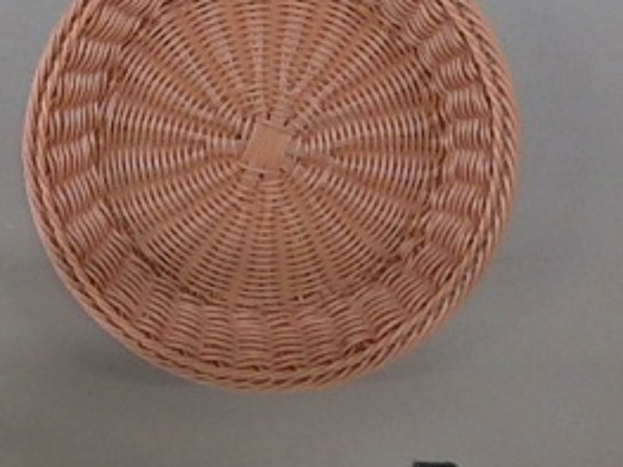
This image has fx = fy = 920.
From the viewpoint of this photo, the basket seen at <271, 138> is 0.582m away.
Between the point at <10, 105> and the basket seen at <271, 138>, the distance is 0.172m.
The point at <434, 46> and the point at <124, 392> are 0.307m apart.
